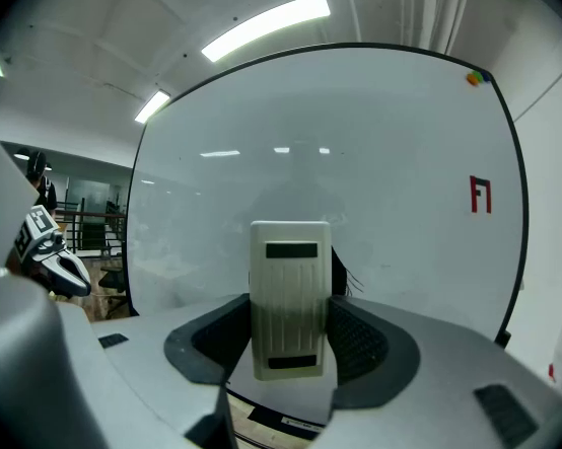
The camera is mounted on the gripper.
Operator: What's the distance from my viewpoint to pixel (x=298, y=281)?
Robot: 9.3 cm
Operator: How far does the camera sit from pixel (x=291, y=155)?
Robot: 24.2 cm
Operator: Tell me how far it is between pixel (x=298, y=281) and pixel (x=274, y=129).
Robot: 26.8 cm
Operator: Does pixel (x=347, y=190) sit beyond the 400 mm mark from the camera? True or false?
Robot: false
